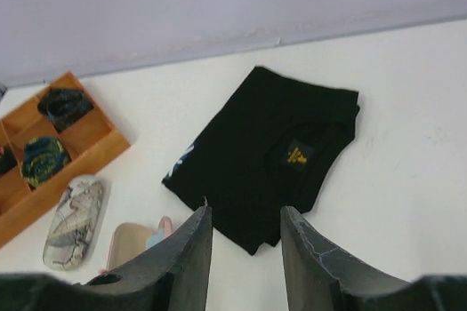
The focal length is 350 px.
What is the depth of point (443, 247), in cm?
40.0
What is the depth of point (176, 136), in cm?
61.1
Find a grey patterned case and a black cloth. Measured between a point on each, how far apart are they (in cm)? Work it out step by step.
Grey patterned case: pixel (71, 232), depth ≈ 51.3 cm
Black cloth: pixel (263, 155), depth ≈ 51.3 cm
Gap in the image plane ≈ 30.8 cm
Depth gap = 51.3 − 51.3 = 0.0 cm
Straight-line distance = √(gap in the image plane² + depth gap²) = √(30.8² + 0.0²) = 30.8 cm
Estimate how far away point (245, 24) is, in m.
0.667
